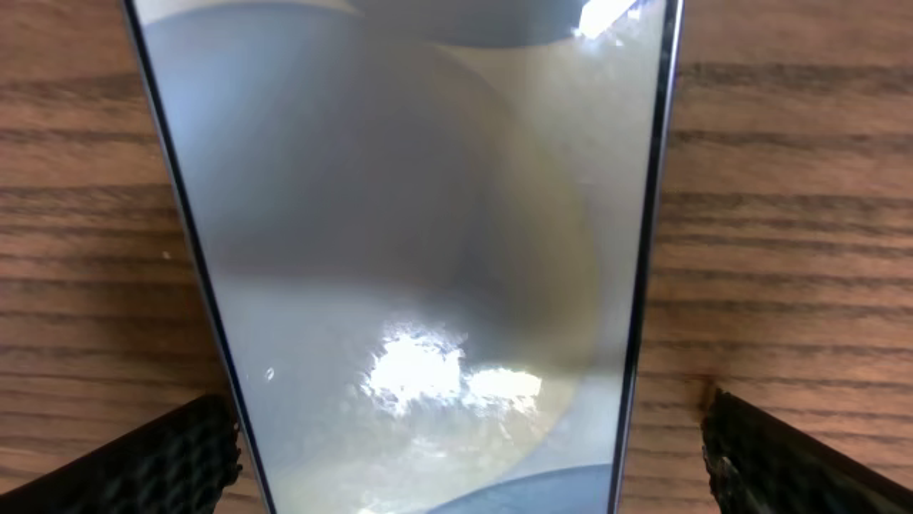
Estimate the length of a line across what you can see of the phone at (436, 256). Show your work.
Real span ≈ 8.3 cm
Edges: (196, 256), (648, 256)
Apparent span = 648 − 196 = 452 px
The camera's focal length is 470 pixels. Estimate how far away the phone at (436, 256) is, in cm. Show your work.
Distance = focal length × real span / apparent span = 470 × 8.3 / 452 = 8.6 cm
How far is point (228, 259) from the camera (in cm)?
8.3
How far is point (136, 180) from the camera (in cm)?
8.0
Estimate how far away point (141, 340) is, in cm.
9.2
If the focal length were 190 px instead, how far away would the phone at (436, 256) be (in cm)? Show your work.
Distance = focal length × real span / apparent span = 190 × 8.3 / 452 = 3.5 cm
